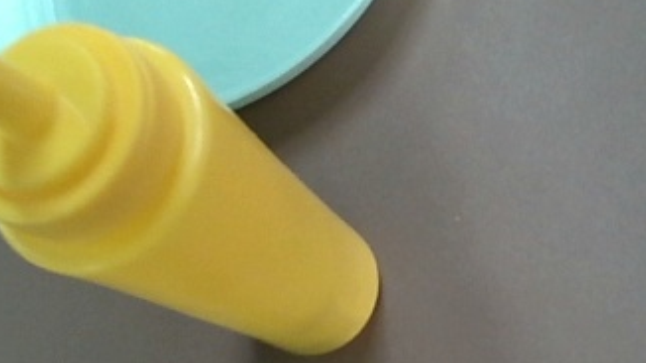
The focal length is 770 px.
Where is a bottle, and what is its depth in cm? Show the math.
Location: (100, 153)
Opposite edges: (54, 270), (101, 31)
Size in pixels = sqrt((101 - 54)**2 + (270 - 31)**2) = 244 px
Real size ~ 4.3 cm
Depth = focal length * real size / size in pixels = 770 * 4.3 / 244 = 13.6 cm
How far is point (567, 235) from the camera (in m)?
0.250
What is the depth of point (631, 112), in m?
0.255
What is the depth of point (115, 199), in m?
0.126
